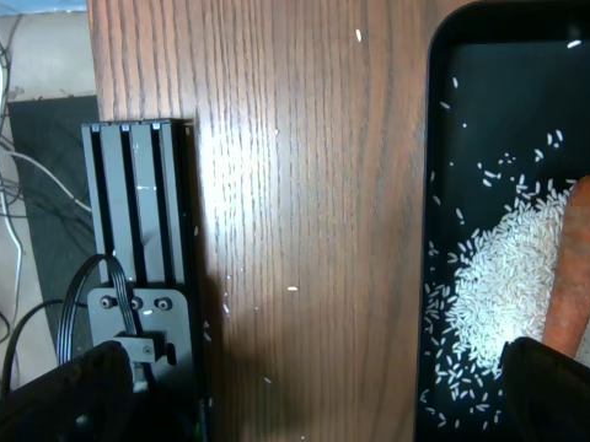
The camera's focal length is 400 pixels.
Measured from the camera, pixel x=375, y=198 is 9.8 in away.
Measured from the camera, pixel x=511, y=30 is 8.2 in away.
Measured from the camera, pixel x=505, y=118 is 8.9 in away.
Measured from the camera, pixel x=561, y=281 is 8.7 in away.
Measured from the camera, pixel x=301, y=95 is 9.6 in away.
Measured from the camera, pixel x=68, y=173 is 45.2 in away.
